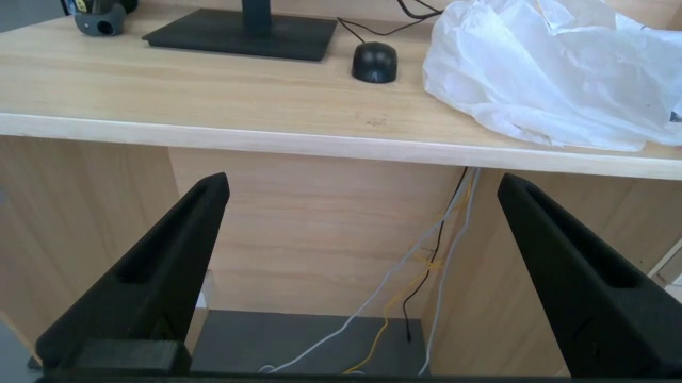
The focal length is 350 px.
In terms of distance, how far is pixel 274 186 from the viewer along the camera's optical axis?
832mm

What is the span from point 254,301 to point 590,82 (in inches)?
41.27

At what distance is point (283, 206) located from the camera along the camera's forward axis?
2.843 feet

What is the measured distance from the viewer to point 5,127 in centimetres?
29.7

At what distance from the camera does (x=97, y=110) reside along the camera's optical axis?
0.30 meters

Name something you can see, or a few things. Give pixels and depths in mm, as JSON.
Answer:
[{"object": "bag", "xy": [554, 64], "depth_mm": 273}]

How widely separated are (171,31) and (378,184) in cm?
52.3

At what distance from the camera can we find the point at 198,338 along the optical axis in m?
1.04

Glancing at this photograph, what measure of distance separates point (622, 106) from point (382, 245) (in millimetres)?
730

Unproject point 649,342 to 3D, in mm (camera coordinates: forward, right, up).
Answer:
(66, 61, -28)

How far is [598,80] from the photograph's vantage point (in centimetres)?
24.7

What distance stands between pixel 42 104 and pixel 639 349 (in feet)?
1.38

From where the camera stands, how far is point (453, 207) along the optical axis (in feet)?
2.72

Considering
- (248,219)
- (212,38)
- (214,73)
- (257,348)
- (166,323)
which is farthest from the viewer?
(257,348)

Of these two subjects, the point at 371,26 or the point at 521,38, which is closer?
the point at 521,38

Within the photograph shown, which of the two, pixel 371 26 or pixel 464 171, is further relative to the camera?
pixel 464 171

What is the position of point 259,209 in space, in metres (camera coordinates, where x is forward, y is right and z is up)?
(0.873, -0.198, -0.026)

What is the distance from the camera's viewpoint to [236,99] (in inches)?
12.98
